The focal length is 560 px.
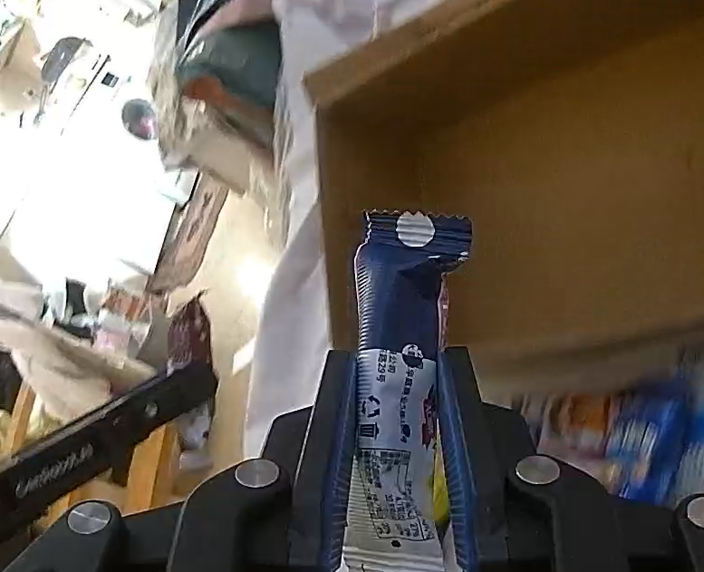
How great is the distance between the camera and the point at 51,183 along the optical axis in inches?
101.84

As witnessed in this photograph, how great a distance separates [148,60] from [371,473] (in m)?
3.392

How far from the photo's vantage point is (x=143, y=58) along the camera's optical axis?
9.740ft

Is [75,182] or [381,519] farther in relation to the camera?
[75,182]

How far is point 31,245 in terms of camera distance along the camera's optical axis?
2.420m

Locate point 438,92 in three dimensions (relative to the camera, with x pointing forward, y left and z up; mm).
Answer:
(372, -60, 135)

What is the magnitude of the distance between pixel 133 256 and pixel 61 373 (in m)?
1.438

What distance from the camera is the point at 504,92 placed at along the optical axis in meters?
0.372

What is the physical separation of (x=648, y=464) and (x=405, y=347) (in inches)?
6.13

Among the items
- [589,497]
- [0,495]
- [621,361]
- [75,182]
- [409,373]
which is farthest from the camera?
[75,182]

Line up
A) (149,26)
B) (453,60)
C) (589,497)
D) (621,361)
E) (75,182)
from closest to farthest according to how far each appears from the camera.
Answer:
(589,497)
(621,361)
(453,60)
(75,182)
(149,26)

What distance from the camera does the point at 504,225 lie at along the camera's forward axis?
38.2 centimetres

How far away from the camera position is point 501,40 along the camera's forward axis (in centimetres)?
30.5

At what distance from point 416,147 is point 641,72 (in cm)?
19.8

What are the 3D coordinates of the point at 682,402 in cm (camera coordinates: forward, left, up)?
(20.7, -14.0, -5.4)

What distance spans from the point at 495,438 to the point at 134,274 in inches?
113.66

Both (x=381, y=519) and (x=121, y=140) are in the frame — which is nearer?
(x=381, y=519)

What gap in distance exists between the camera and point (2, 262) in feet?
7.468

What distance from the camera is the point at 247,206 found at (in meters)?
2.248

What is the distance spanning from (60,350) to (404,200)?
53.97 inches

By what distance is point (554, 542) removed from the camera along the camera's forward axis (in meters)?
0.063

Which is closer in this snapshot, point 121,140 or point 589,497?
point 589,497

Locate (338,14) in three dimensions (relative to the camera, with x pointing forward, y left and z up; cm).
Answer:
(68.3, 2.3, 36.0)
